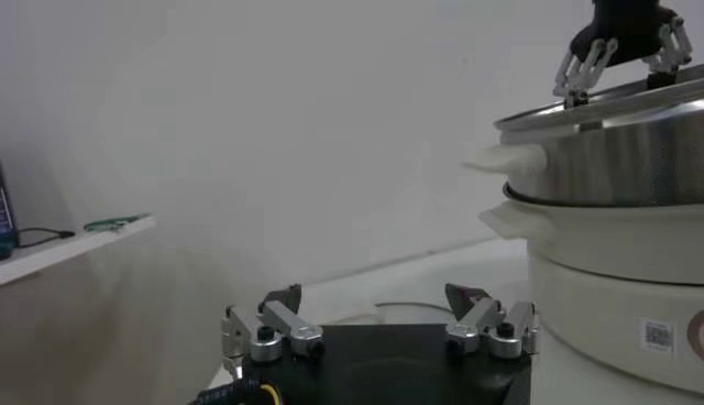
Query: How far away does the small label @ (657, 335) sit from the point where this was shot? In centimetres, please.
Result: 24.7 cm
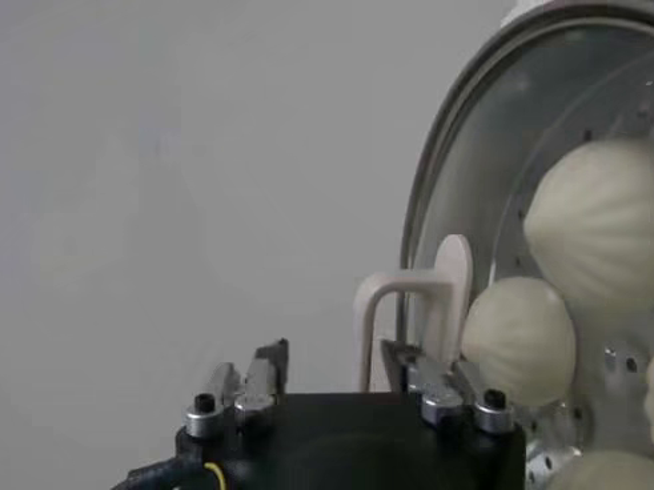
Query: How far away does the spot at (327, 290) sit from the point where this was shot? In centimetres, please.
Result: 51.6 cm
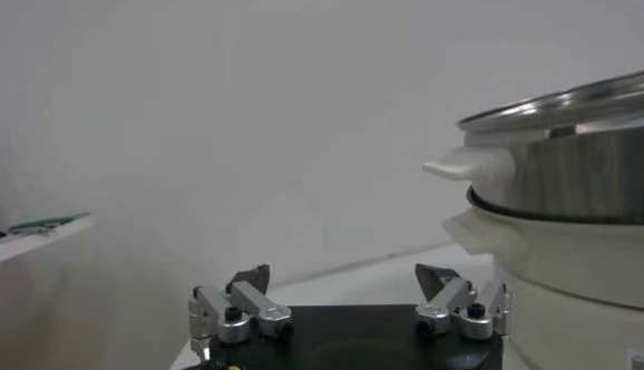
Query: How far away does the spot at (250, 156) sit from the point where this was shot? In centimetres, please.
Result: 63.8 cm
